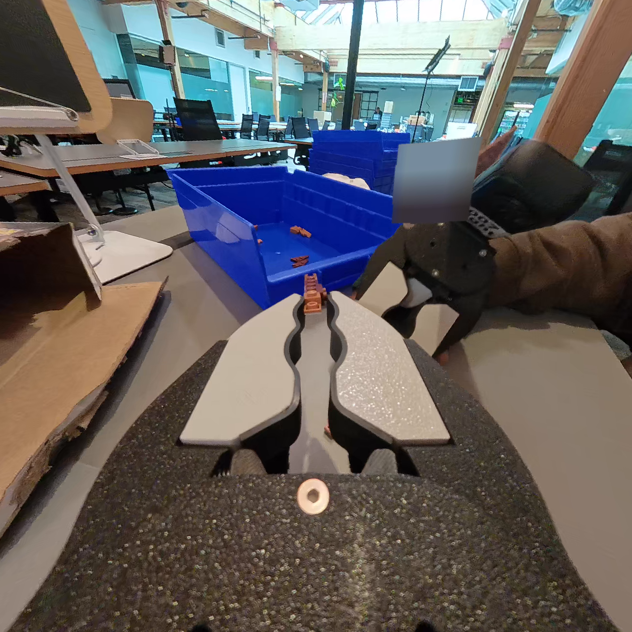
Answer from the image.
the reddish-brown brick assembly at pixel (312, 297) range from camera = 5.1 inches.
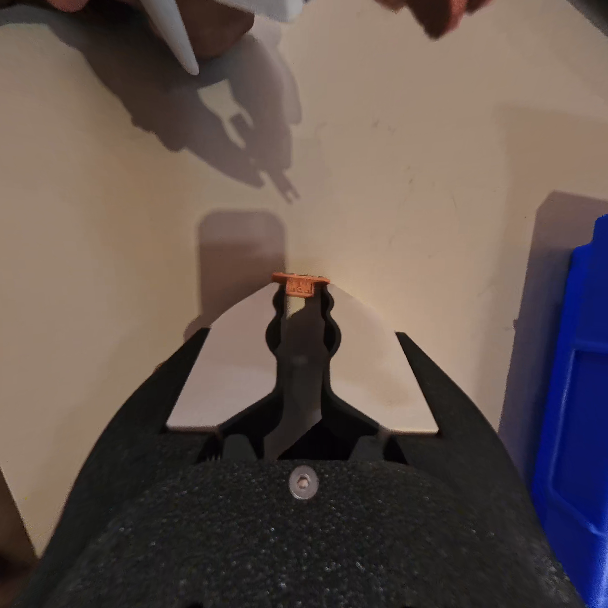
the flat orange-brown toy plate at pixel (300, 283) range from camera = 5.5 inches.
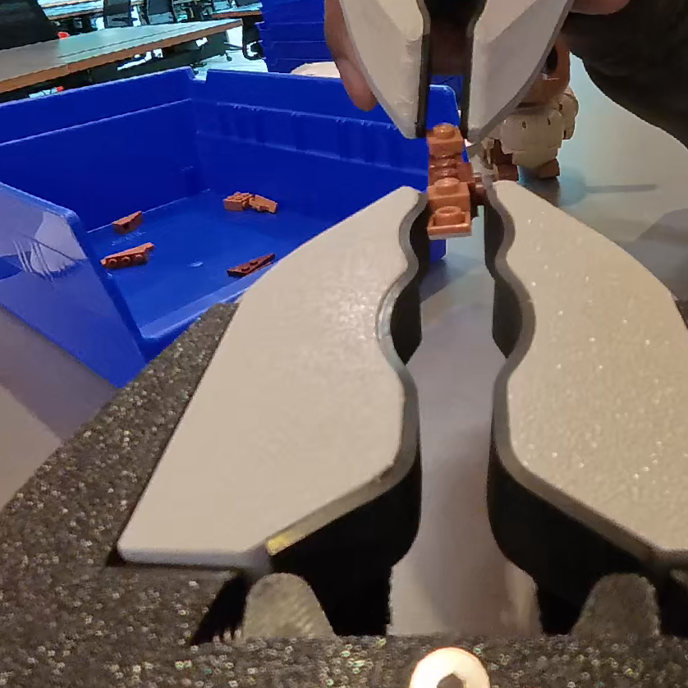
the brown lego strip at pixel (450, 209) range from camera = 4.7 inches.
